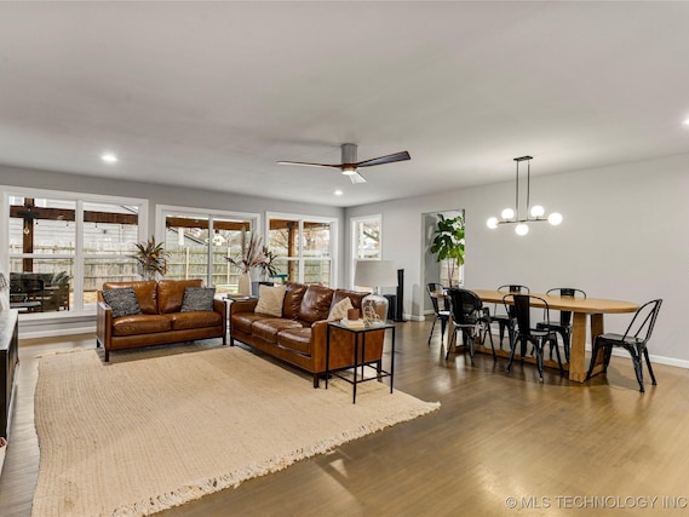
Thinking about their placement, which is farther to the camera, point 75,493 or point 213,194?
point 213,194

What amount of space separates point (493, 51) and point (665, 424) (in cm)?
308

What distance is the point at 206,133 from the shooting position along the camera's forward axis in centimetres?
403

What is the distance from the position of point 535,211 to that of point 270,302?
3686 mm

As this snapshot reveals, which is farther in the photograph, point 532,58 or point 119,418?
point 119,418

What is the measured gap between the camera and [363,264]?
4132 millimetres

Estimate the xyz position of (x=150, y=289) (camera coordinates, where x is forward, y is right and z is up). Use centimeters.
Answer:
(539, -272, -44)

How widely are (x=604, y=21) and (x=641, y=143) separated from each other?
283 cm

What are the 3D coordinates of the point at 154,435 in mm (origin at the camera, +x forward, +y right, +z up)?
(2703, -1338, -1244)

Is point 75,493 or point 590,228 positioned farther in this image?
point 590,228

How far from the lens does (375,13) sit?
2.03 meters

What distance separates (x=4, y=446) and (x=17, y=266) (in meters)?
4.82

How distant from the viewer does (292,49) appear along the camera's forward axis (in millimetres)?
2394

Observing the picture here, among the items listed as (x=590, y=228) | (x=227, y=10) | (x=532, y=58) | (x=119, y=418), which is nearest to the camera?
(x=227, y=10)

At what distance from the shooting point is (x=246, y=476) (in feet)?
7.30

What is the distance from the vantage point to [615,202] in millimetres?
5265

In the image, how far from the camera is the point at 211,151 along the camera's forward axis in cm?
473

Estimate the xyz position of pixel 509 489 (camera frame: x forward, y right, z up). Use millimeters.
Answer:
(2160, 912, -1283)

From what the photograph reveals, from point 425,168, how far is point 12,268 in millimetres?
6292

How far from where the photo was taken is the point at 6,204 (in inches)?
219

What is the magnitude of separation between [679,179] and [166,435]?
612 cm

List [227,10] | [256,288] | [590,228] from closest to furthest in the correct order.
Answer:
[227,10]
[590,228]
[256,288]

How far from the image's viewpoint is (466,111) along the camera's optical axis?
11.2 ft
